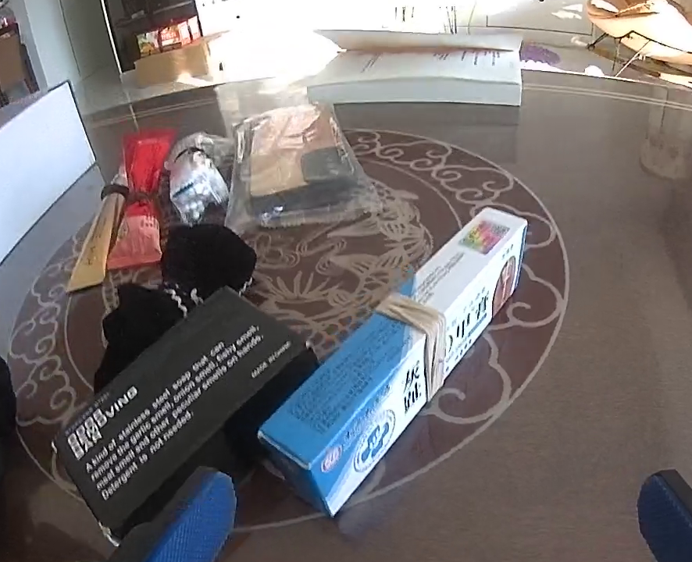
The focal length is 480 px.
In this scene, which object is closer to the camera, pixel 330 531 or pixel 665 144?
pixel 330 531

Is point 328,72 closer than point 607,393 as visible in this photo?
No

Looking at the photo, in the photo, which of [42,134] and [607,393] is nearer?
[607,393]

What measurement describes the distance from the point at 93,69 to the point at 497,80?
189.82 inches

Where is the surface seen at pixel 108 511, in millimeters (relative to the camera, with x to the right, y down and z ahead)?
(-90, 79, 145)

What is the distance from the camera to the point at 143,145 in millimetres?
368

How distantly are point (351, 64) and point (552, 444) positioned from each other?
48.1cm

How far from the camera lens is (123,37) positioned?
11.285 ft

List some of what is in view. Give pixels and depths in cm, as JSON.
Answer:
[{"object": "blue box", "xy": [411, 368], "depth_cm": 17.9}, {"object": "black box", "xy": [184, 400], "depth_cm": 18.1}]

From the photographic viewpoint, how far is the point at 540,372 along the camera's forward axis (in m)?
0.218

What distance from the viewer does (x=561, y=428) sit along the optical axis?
19.4 cm

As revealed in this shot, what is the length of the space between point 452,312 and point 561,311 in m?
0.093

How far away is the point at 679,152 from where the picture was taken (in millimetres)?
370

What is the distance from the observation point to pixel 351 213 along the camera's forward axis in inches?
13.26

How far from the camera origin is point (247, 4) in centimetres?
306.5

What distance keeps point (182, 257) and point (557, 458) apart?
0.706ft

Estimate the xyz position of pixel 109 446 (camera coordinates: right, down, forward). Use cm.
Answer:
(-9.6, 6.1, 16.5)

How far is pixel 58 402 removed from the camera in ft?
0.844
